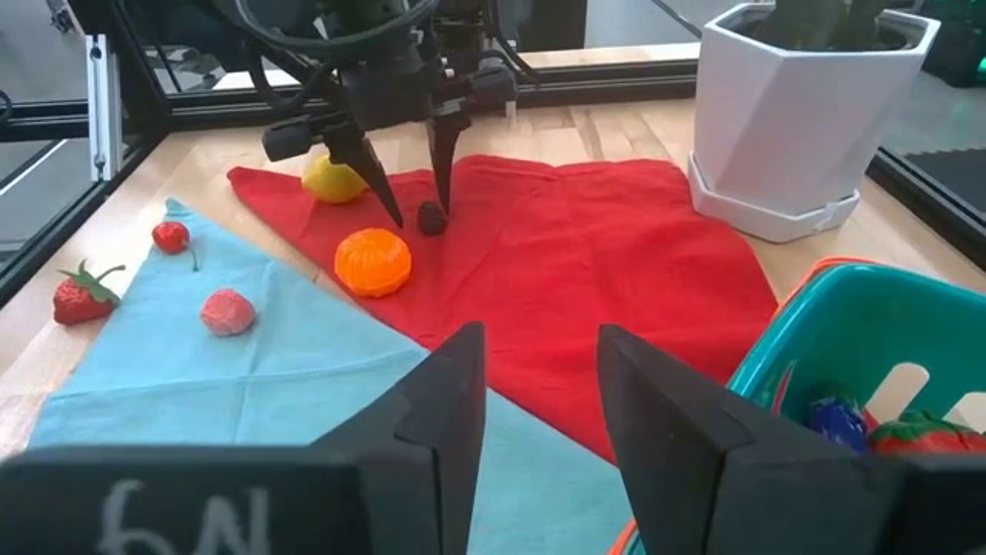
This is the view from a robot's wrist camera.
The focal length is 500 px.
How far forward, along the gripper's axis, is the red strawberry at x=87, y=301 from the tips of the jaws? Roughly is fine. The along-axis distance from the fingertips to the red strawberry at x=87, y=301 works out to 21 cm.
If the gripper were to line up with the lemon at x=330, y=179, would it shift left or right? Relative to the end effector, the lemon at x=330, y=179 falls on the left.
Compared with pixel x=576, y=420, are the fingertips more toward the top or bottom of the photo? The fingertips are closer to the top edge than pixel x=576, y=420.
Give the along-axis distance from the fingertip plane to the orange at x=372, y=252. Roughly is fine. In the pointing direction, the distance still to close between the jaws and the orange at x=372, y=252 is 24 cm.
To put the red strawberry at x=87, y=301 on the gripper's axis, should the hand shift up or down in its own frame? To aim directly at the red strawberry at x=87, y=301, the end effector must shift, in its own frame, down.
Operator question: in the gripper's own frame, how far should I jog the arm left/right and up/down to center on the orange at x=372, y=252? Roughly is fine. Aligning the claw with the orange at x=372, y=252 in the gripper's frame takes 9 cm to the left and 5 cm down.
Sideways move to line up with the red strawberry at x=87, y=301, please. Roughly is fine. The left/right gap between the gripper fingers and the red strawberry at x=87, y=301 measures 29 cm to the left.
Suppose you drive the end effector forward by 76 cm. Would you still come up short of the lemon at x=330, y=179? No
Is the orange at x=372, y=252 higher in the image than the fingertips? Yes.
